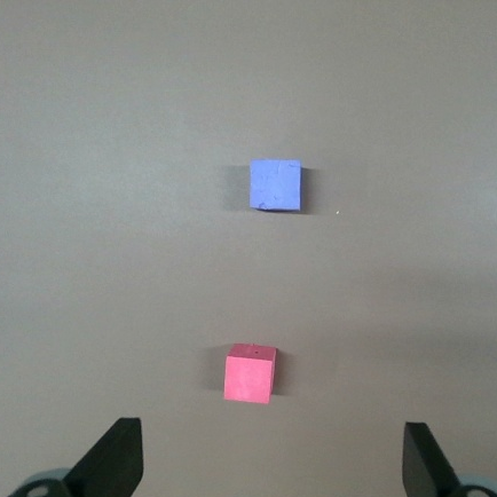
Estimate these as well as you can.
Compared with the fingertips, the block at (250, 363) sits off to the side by 5.6 cm left.
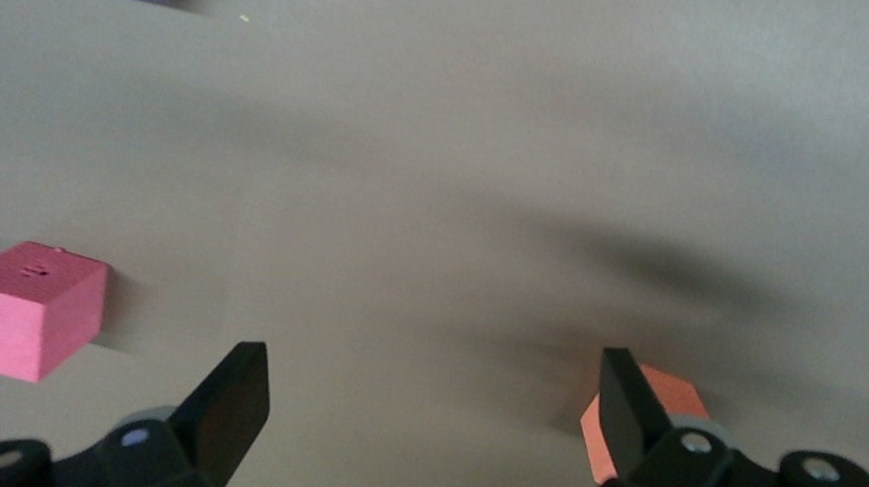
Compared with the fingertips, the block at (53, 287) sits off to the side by 25.9 cm left.
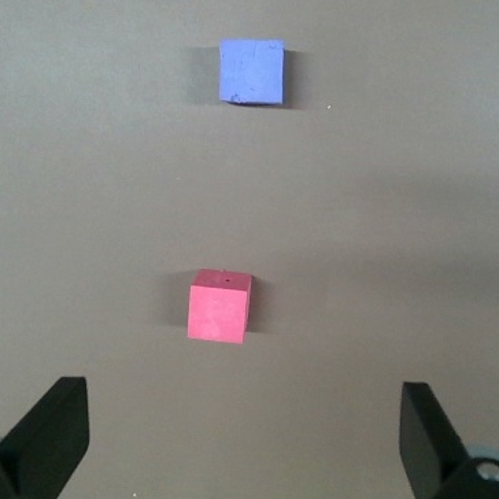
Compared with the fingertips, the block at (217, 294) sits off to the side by 5.4 cm left.
